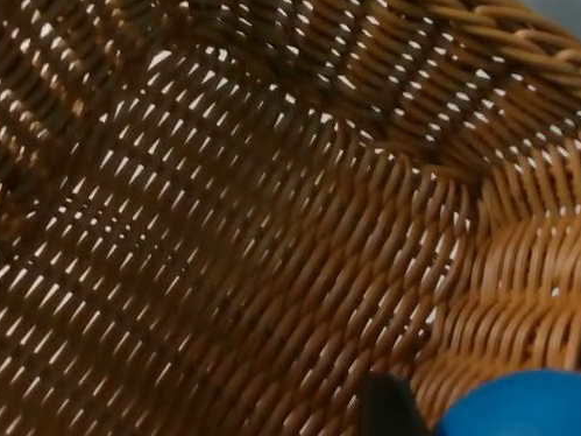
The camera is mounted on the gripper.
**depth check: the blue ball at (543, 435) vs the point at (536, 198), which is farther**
The point at (536, 198).

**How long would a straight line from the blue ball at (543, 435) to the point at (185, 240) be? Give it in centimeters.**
18.8 centimeters.

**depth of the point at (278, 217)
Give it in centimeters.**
28.6 centimeters.

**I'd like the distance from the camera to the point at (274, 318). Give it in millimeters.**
271 millimeters.

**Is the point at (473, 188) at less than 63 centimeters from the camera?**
Yes.

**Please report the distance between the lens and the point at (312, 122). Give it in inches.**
11.9 inches.

